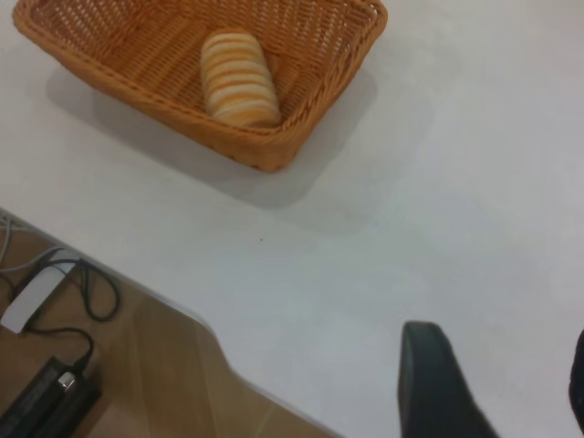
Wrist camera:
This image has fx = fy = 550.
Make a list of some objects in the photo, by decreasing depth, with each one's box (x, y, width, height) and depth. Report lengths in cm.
1. white power strip: [0, 250, 79, 83], 136.4 cm
2. black power adapter: [0, 358, 100, 80], 120.3 cm
3. brown wicker basket: [13, 0, 374, 172], 57.6 cm
4. bread loaf: [201, 29, 80, 98], 48.1 cm

